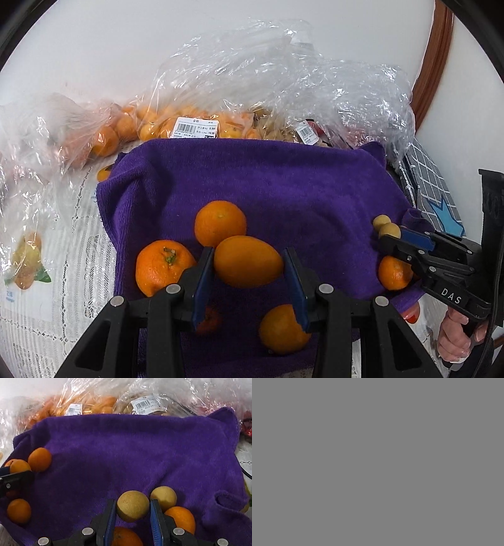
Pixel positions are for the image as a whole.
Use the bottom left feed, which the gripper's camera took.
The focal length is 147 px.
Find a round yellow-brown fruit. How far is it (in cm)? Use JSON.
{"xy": [133, 508], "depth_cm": 10.8}
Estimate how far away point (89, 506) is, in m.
0.15
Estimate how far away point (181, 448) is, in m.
0.19
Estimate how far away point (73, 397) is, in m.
0.30
